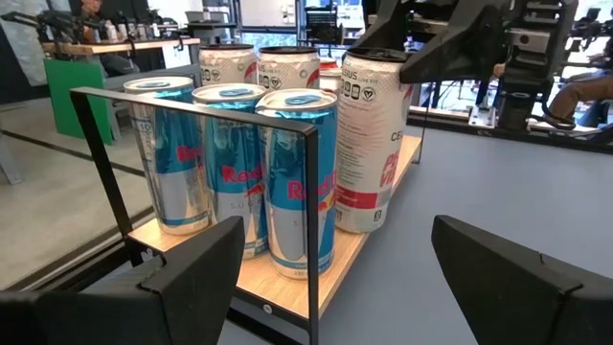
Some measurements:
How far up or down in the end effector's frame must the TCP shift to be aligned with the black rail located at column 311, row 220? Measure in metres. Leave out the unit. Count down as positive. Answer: 0.025
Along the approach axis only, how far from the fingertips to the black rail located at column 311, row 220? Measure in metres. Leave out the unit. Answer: 0.054
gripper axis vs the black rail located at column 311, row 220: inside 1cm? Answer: No
